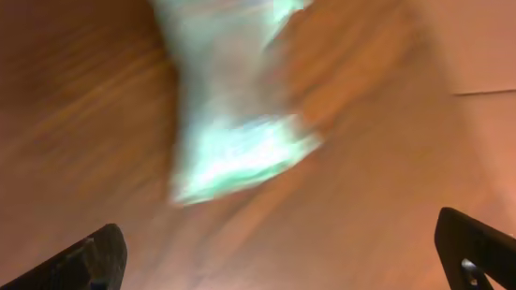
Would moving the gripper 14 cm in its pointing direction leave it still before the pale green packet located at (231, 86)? No
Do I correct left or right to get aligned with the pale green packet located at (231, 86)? left
